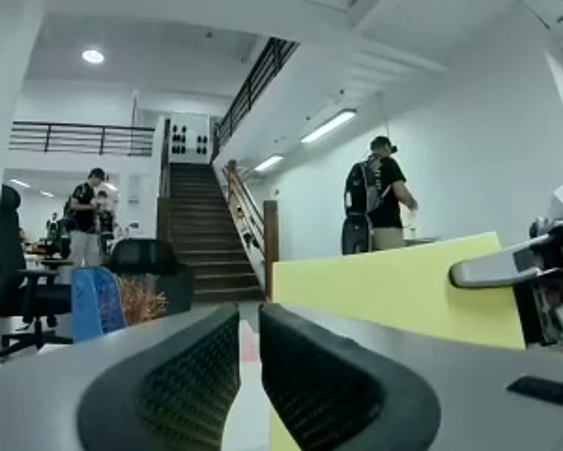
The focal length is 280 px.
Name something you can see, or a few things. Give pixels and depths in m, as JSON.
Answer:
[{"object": "yellow folder", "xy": [389, 292], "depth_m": 0.275}]

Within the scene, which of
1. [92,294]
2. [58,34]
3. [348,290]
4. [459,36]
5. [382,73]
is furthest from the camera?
[58,34]

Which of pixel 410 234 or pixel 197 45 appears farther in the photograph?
pixel 197 45

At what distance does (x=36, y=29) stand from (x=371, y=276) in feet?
7.326

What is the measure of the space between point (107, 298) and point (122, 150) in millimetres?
6949

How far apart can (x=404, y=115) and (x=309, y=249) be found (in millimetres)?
2767

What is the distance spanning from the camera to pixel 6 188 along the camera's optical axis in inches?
53.16

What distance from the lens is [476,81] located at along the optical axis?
6.991 ft

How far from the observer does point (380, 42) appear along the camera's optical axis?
6.434 feet

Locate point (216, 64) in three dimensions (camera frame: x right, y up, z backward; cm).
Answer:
(-168.4, 424.6, -653.0)

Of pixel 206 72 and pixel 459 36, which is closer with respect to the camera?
pixel 459 36

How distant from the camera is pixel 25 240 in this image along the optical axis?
6.010 metres

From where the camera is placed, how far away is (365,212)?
2372mm

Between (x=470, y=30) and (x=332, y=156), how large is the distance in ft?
8.419

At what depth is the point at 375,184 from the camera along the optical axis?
2.382 meters

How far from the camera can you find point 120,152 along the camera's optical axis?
20.540ft

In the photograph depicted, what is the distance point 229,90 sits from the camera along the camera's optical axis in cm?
691.1

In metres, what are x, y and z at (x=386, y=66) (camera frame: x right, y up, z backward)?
(1.176, 1.653, -2.671)
